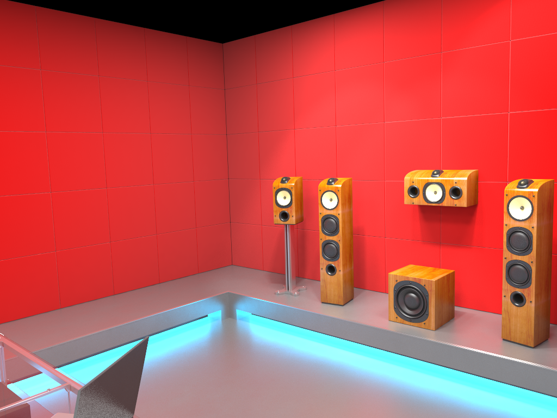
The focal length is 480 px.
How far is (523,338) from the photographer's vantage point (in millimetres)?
3046

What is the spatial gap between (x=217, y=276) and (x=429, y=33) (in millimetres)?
3065

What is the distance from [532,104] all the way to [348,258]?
69.9 inches

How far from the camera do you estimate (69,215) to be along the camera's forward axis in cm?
415

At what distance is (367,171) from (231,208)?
185 cm

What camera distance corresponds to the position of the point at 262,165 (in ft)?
16.8

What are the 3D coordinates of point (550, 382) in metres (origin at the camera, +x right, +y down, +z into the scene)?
(1.54, 0.98, 2.73)

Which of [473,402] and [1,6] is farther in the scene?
[1,6]

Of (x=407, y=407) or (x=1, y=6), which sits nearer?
(x=407, y=407)

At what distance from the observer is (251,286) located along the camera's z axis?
4656mm

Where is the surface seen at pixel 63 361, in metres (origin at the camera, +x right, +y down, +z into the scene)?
(-1.50, 1.06, 3.36)

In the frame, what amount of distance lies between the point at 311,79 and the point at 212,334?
2.51 meters

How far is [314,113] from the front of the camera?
181 inches

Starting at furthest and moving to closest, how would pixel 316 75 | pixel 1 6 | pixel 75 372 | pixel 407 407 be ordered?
pixel 316 75
pixel 1 6
pixel 75 372
pixel 407 407

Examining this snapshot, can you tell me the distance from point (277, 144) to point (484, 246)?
2252mm

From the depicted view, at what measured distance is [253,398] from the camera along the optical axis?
2998mm

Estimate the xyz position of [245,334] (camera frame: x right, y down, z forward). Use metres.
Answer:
(-0.28, 1.06, 4.09)

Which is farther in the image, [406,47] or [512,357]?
[406,47]

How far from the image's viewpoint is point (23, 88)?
3829 millimetres

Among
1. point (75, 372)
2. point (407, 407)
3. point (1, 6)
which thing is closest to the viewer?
point (407, 407)

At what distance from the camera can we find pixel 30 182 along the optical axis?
3.90 m

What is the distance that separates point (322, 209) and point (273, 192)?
1.76ft

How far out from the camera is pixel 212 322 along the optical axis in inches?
174
